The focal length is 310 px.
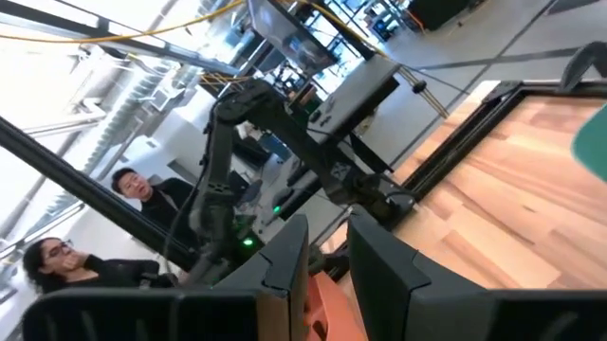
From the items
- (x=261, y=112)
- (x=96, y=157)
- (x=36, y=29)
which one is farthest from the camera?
(x=96, y=157)

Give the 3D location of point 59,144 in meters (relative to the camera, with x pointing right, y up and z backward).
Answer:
(-3.076, 0.361, -3.878)

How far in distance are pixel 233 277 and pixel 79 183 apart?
679mm

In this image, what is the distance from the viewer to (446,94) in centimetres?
285.6

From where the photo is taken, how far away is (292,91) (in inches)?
160.87

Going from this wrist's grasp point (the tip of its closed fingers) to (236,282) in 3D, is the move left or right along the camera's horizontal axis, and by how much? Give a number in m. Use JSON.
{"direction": "left", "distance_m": 0.023}

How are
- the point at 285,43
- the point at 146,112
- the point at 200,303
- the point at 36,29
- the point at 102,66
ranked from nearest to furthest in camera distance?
the point at 200,303, the point at 285,43, the point at 36,29, the point at 102,66, the point at 146,112

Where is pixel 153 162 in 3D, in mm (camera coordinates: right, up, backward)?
(-2377, 166, -4933)

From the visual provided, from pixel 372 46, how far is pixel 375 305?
53.05 inches

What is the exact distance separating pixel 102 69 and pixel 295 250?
4.570 metres

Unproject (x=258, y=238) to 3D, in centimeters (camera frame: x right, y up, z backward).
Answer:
(-7.0, -10.8, -50.5)

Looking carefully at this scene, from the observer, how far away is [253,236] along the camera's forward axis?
494 millimetres

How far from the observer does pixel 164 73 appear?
4.446 metres

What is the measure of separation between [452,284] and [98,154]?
5382 mm

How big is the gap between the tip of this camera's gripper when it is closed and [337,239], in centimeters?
74.5

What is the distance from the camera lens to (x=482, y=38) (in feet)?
9.980

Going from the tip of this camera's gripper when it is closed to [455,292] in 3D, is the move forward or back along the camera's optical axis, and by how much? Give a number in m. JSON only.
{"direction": "back", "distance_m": 0.052}

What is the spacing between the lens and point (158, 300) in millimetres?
35

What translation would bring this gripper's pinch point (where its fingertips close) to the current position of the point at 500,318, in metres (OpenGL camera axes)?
(0.015, 0.000, 0.070)

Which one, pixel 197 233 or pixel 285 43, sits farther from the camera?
pixel 285 43

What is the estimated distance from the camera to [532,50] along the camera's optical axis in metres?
2.215

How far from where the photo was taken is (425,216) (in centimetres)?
60.8

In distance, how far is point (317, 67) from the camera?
110.8 cm

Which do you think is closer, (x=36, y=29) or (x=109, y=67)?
(x=36, y=29)

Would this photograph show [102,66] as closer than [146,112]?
Yes

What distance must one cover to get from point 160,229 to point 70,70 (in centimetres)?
369.9

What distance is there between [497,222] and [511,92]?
314mm
